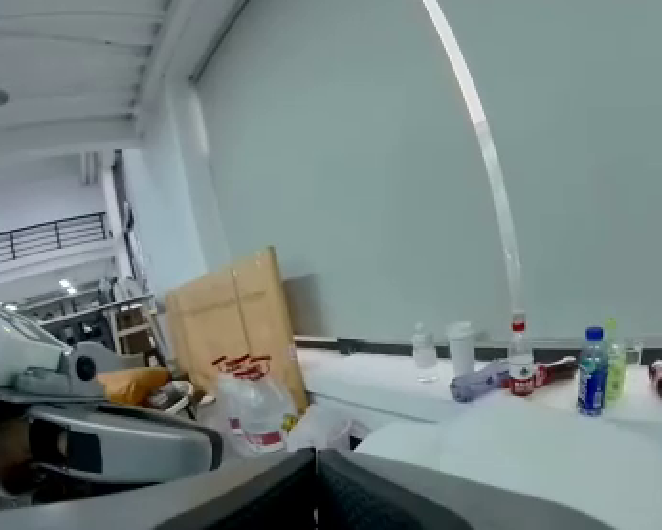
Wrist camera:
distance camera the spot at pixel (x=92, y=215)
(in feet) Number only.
19.3
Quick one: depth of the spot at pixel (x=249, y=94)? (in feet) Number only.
5.3
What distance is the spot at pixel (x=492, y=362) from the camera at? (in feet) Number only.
2.7
